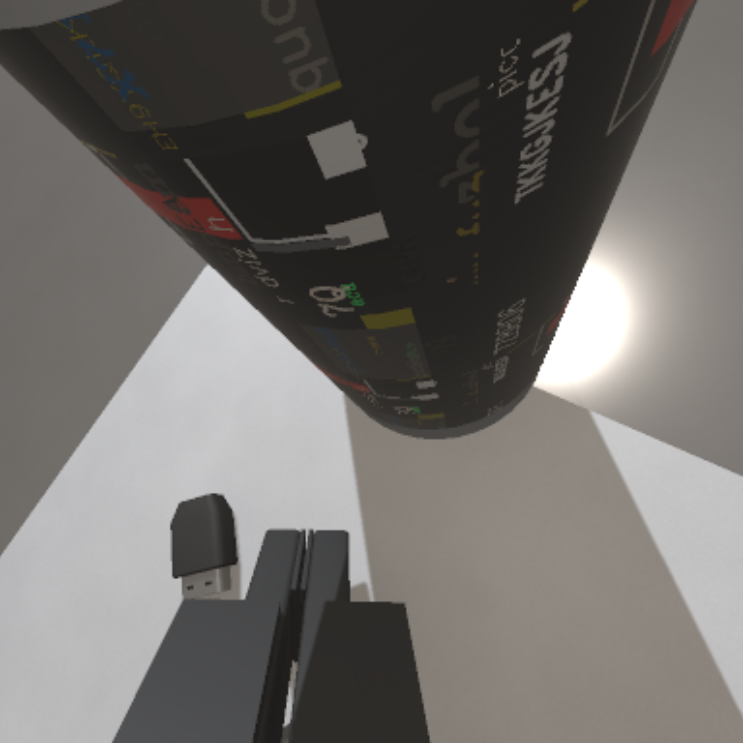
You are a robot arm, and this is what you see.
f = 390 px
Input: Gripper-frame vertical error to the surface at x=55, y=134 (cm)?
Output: Up: 17.5 centimetres.
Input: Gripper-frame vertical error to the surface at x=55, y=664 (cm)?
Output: Down: 5.2 centimetres.
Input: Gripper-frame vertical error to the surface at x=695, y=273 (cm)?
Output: Up: 7.9 centimetres.
